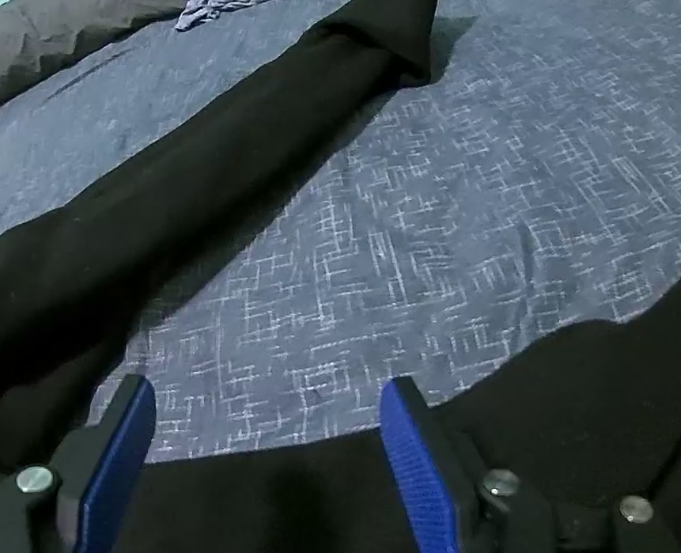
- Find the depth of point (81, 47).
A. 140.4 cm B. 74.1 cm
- B
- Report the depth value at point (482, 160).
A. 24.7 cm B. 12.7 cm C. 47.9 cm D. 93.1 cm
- A
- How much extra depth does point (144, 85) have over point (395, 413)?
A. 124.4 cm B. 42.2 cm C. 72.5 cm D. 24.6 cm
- B
